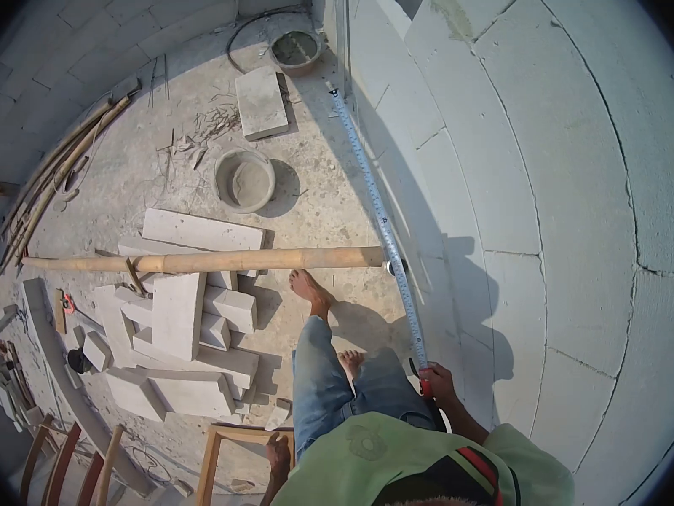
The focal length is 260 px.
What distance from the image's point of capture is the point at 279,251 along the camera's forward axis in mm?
830

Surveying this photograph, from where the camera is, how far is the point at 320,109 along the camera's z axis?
108.9 centimetres

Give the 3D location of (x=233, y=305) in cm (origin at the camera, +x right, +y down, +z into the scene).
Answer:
(-39.7, 20.3, 92.8)

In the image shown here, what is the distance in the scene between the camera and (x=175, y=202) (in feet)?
3.390

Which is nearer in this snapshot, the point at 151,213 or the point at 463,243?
the point at 463,243

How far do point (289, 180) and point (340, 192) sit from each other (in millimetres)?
232

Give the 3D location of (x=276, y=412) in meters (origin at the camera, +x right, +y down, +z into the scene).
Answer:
(-0.305, 0.811, 1.110)

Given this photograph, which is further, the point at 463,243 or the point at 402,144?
the point at 402,144

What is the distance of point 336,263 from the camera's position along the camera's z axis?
32.10 inches

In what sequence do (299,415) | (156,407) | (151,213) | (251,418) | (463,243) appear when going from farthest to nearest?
(251,418)
(151,213)
(156,407)
(463,243)
(299,415)

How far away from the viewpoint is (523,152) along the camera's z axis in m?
0.330

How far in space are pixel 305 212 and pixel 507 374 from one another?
0.972 metres

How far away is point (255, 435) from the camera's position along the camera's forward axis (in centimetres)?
110.3

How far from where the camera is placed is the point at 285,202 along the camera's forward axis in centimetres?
110.6

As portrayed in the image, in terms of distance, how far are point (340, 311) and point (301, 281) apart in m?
0.243

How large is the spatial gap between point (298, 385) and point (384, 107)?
0.931 meters

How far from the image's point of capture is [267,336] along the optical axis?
3.716ft

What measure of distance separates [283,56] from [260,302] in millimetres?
1169

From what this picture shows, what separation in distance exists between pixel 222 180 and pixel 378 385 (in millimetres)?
913

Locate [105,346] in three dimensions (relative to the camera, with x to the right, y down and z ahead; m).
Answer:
(-1.379, 0.562, 0.994)

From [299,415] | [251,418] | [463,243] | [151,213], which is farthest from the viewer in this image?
[251,418]

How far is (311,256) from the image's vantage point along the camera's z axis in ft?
2.722

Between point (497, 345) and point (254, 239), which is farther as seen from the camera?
point (254, 239)
